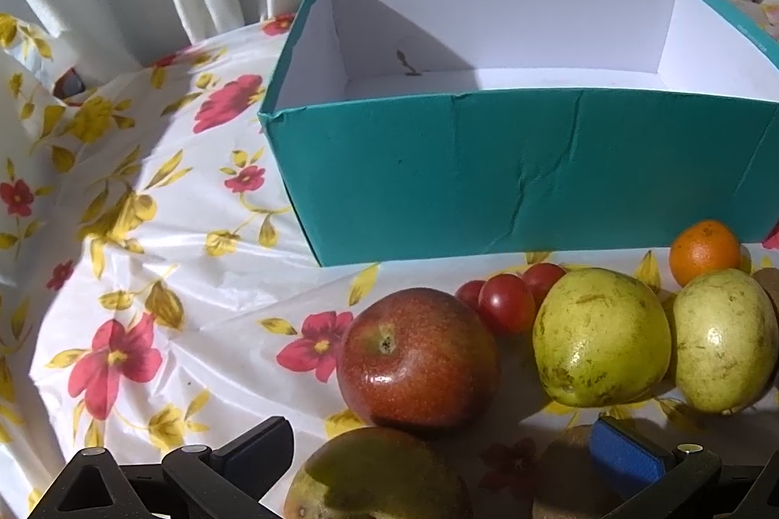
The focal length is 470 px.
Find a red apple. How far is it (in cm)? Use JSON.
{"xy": [418, 361], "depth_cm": 16.5}
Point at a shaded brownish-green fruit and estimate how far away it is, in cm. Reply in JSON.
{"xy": [377, 488], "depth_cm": 14.0}
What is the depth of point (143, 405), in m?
0.213
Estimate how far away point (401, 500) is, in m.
0.138
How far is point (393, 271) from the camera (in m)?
0.245
